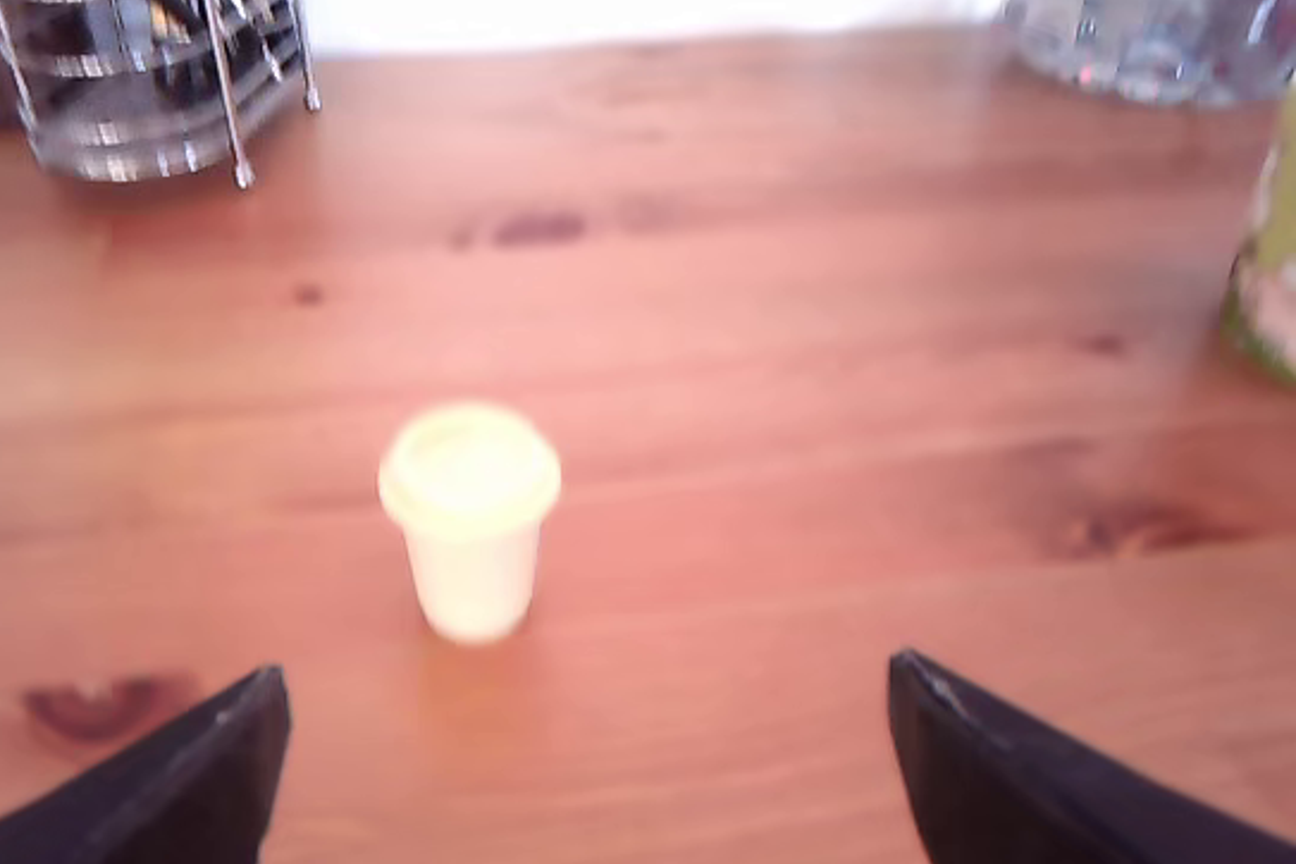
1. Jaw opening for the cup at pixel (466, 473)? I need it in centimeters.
roughly 3.2 cm
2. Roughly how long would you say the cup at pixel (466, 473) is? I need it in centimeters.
roughly 5.1 cm
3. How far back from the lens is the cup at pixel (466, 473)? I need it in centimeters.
roughly 21.7 cm
